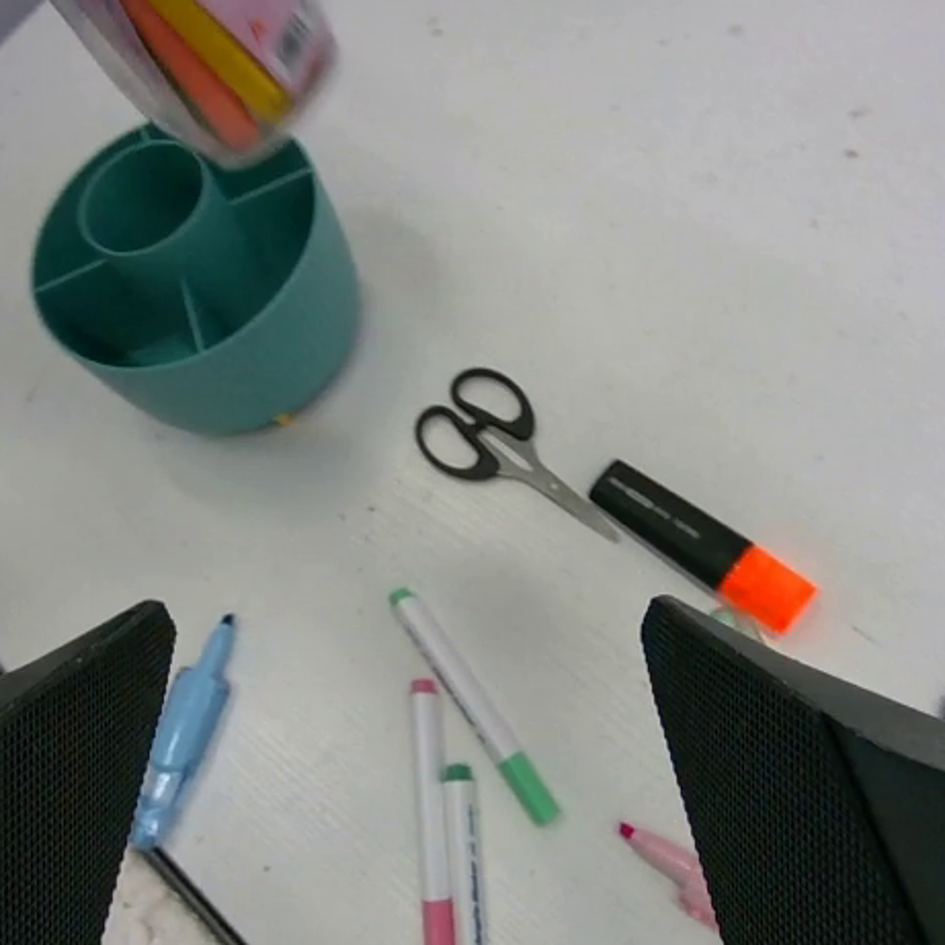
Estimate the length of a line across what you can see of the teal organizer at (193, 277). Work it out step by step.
Actual size ≈ 16.0 cm
Opposite edges: (34, 262), (358, 299)
Apparent size = √((358 − 34)² + (299 − 262)²) = 326 px
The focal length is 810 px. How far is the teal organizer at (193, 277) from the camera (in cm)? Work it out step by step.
Depth = focal length × actual size / apparent size = 810 × 16.0 / 326 = 39.8 cm
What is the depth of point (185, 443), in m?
0.45
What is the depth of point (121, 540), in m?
0.44
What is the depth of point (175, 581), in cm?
42.1
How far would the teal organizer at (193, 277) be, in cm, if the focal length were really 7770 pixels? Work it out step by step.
Depth = focal length × actual size / apparent size = 7770 × 16.0 / 326 = 381.3 cm
